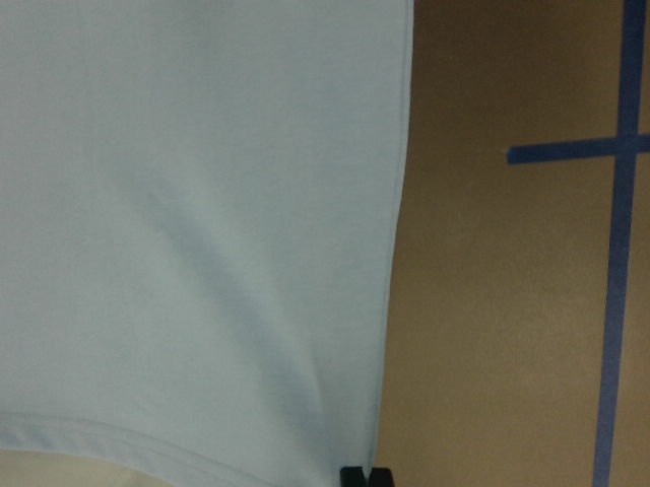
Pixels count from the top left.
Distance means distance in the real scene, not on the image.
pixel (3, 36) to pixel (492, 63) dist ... 0.262 m
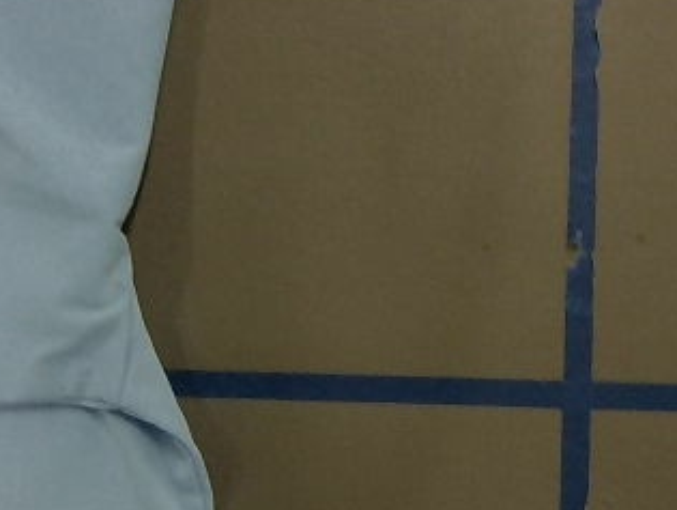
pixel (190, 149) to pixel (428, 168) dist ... 0.087 m
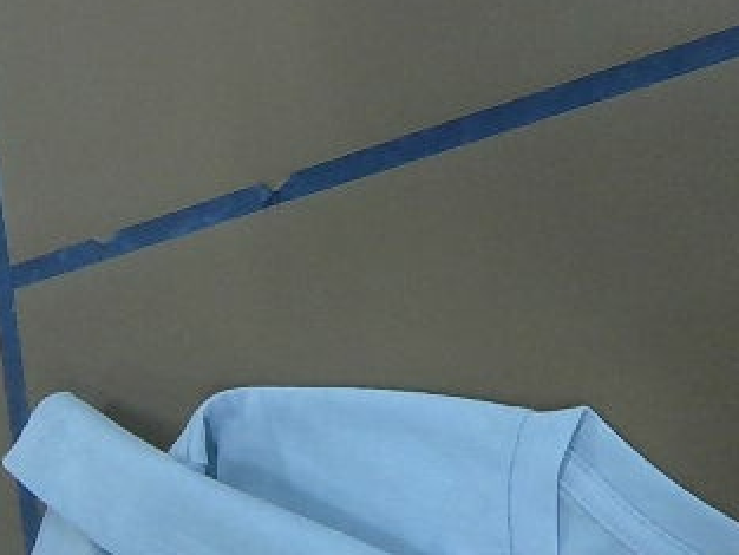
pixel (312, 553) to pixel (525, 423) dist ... 0.090 m
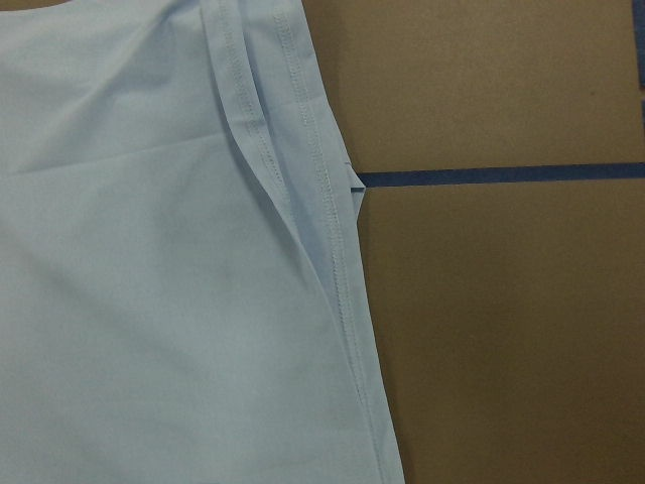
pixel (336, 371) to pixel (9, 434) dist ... 0.228 m
